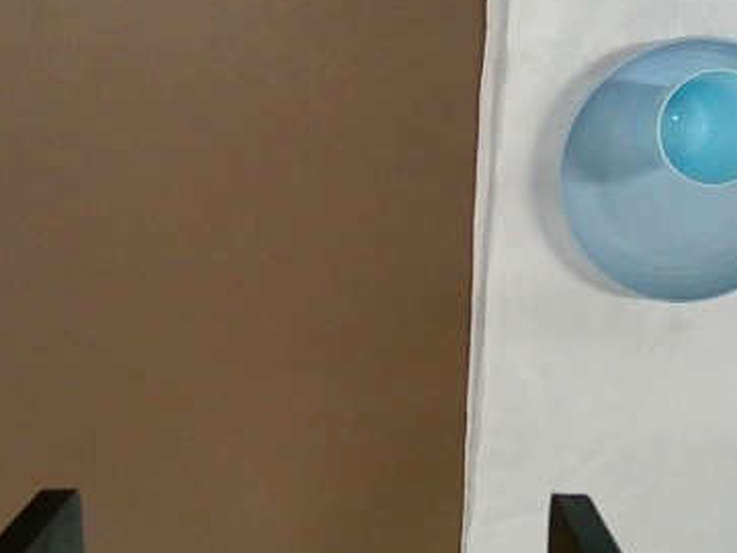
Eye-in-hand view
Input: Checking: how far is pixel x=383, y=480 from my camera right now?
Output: 67.4 centimetres
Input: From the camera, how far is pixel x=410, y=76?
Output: 59.1 centimetres
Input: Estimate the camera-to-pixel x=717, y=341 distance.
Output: 63.8 centimetres
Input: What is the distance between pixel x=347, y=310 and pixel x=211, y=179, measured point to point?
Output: 14.8 centimetres
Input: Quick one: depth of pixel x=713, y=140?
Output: 57.7 centimetres
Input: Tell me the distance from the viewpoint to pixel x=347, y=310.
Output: 63.7 centimetres
